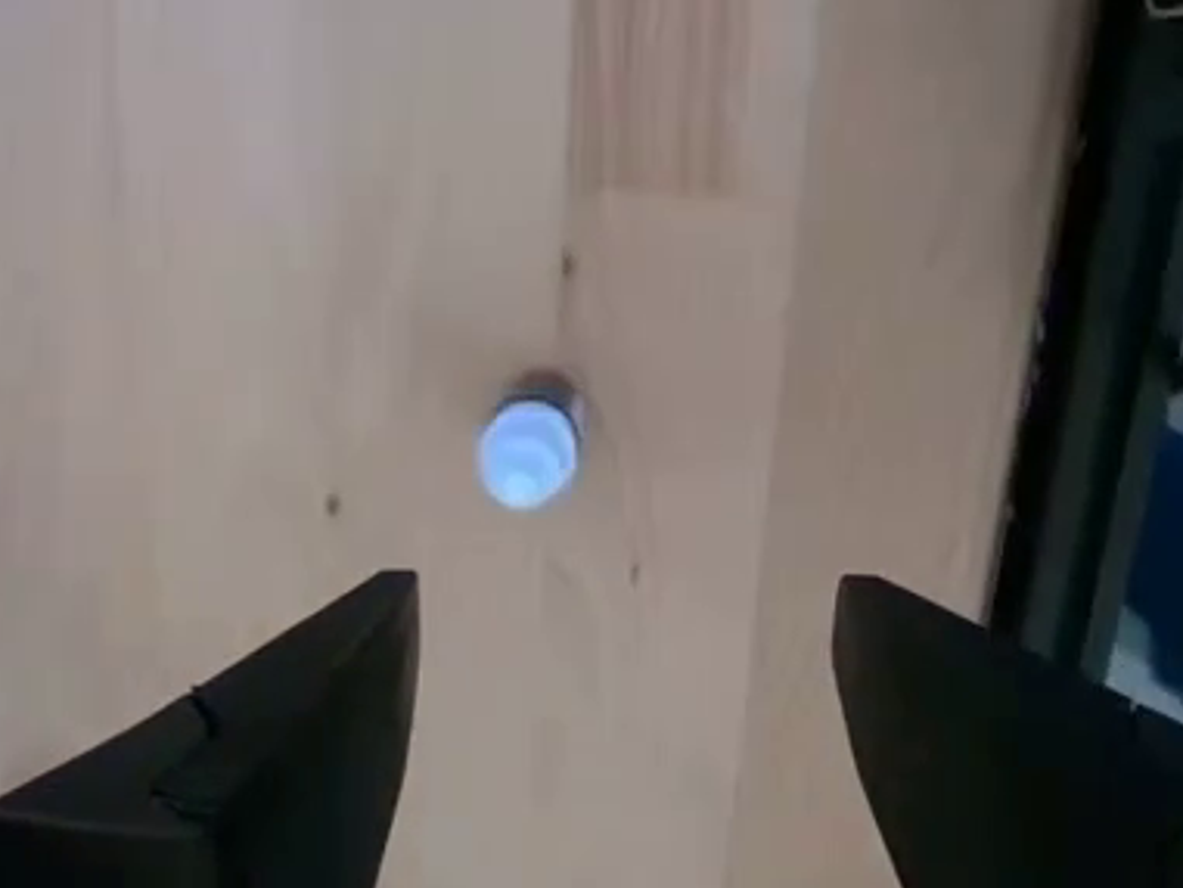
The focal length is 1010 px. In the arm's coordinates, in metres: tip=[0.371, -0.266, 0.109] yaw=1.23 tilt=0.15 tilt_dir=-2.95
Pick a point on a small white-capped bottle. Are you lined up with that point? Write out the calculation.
Small white-capped bottle: pixel (523, 454)
Going straight down, the gripper lands at: (620, 421)
Gap right in the picture ≈ -0.017 m
Gap up in the picture ≈ 0.001 m
Picture right, in the arm's axes = (cos(yaw), sin(yaw)) = (cos(1.23), sin(1.23)) = (0.334, 0.942)
Picture up, in the arm's axes = (-sin(yaw), cos(yaw)) = (-0.942, 0.334)
Move = gap right × picture right + gap up × picture up = -0.017 × (0.334, 0.942) + 0.001 × (-0.942, 0.334) = (-0.007, -0.016) m
Target = tip + move = (0.371, -0.266) + (-0.007, -0.016) = (0.364, -0.282) m
Length of the move = √((-0.007)² + (-0.016)²) = 0.017 m
Lined up (within 0.02 m)? 0.017 < 0.02, so yes
